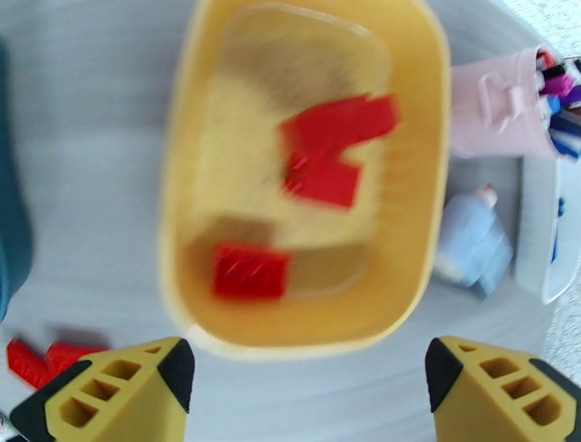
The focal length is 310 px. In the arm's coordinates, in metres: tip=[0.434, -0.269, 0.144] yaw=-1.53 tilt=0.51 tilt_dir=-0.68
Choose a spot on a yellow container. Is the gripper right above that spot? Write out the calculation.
Yellow container: pixel (261, 62)
Spot straight below the gripper: (244, 274)
Offset right in the image ~ 0.014 m
Offset up in the image ~ 0.145 m
Image right, in the arm's axes = (cos(yaw), sin(yaw)) = (cos(-1.53), sin(-1.53)) = (0.041, -0.999)
Image up, in the arm's axes = (-sin(yaw), cos(yaw)) = (0.999, 0.041)
Move = offset right * image right + offset up * image up = 0.014 * (0.041, -0.999) + 0.145 * (0.999, 0.041) = (0.145, -0.008) m
Goal = tip + move = (0.434, -0.269) + (0.145, -0.008) = (0.579, -0.277) m
Distance to move = sqrt(0.145**2 + (-0.008)**2) = 0.145 m
Lined up (within 0.02 m)? 0.145 >= 0.02, so no
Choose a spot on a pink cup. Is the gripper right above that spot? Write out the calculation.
Pink cup: pixel (497, 118)
Spot straight below the gripper: (244, 274)
Offset right in the image ~ 0.172 m
Offset up in the image ~ 0.110 m
Image right, in the arm's axes = (cos(yaw), sin(yaw)) = (cos(-1.53), sin(-1.53)) = (0.041, -0.999)
Image up, in the arm's axes = (-sin(yaw), cos(yaw)) = (0.999, 0.041)
Move = offset right * image right + offset up * image up = 0.172 * (0.041, -0.999) + 0.110 * (0.999, 0.041) = (0.117, -0.167) m
Goal = tip + move = (0.434, -0.269) + (0.117, -0.167) = (0.551, -0.436) m
Distance to move = sqrt(0.117**2 + (-0.167)**2) = 0.204 m
Lined up (within 0.02 m)? 0.204 >= 0.02, so no
